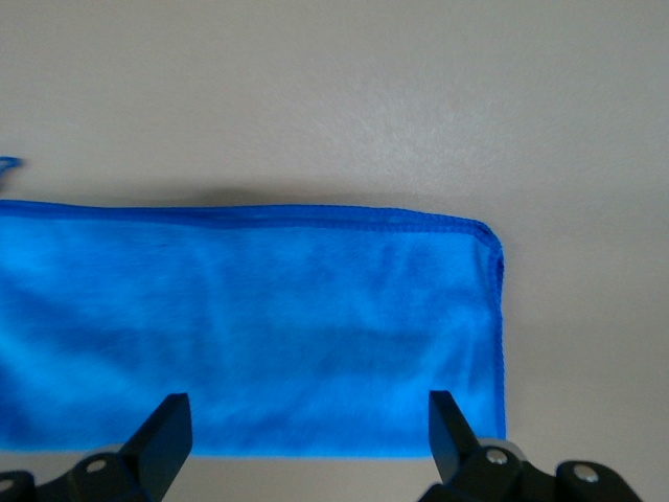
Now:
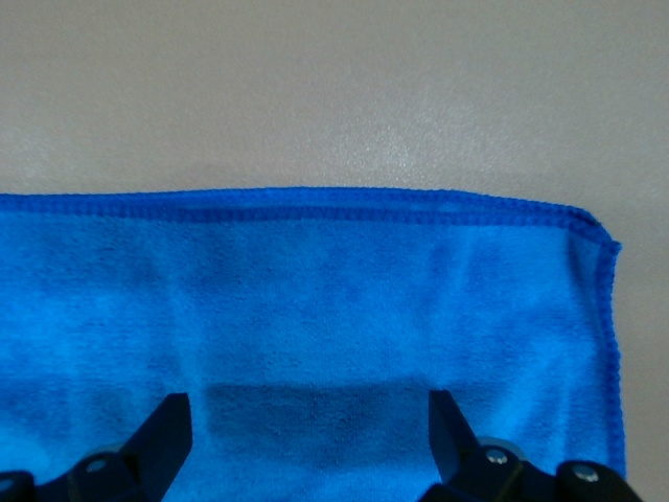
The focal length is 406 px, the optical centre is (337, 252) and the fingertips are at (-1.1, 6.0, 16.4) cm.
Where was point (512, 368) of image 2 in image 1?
[434, 327]
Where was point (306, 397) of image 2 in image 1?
[297, 344]
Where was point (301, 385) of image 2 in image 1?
[294, 336]
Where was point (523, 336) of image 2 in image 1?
[442, 306]
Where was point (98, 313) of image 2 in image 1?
[158, 287]
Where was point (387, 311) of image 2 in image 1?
[351, 288]
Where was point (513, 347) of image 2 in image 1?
[435, 313]
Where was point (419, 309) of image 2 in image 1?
[373, 287]
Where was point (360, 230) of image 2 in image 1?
[333, 235]
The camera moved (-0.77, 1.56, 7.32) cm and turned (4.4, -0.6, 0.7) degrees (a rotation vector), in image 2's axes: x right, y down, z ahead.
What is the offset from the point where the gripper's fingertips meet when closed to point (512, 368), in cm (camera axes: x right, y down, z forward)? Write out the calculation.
In image 1: (434, 327)
Lens distortion: small
Corrected for the turn = (434, 327) rotated by (-4.4, 0.6, -0.7) degrees = (441, 359)
Disparity in x = 441 - 512 = -71 px
Pixels from centre = 441 - 337 = 104 px
Depth = (focal length · move right - pixels from centre · move ahead) / disparity = (406 · (-0.77) - 104 · 7.32) / (-71) = (-312.62 - 761.28) / (-71) = -1073.9 / (-71) = 15.1 cm
Right of the camera = (x - centre x) · depth / focal length = (512 - 337) · 15.1 / 406 = 6.5 cm
Down from the camera = (y - centre y) · depth / focal length = (368 - 252) · 15.1 / 406 = 4.3 cm
From the fingertips = (right, down, depth) - fingertips = (6.5, 4.3, 15.1) - (-1.1, 6.0, 16.4) = (7.6, -1.7, -1.3) cm
Between the fingers? no
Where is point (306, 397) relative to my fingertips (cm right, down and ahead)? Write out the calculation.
In image 1: (297, 344)
Lens distortion: small
Corrected for the turn = (297, 344) rotated by (-4.4, 0.6, -0.7) degrees = (302, 378)
Disparity in y = 378 - 397 = -19 px
Pixels from centre = 378 - 252 = 126 px
Depth = (focal length · move down - pixels from centre · move ahead) / disparity = (406 · 1.56 - 126 · 7.32) / (-19) = (633.36 - 922.32) / (-19) = -288.96 / (-19) = 15.2 cm
Right of the camera = (x - centre x) · depth / focal length = (306 - 337) · 15.2 / 406 = -1.2 cm
Down from the camera = (y - centre y) · depth / focal length = (397 - 252) · 15.2 / 406 = 5.4 cm
From the fingertips = (right, down, depth) - fingertips = (-1.2, 5.4, 15.2) - (-1.1, 6.0, 16.4) = (-0.1, -0.6, -1.2) cm
Between the fingers? yes
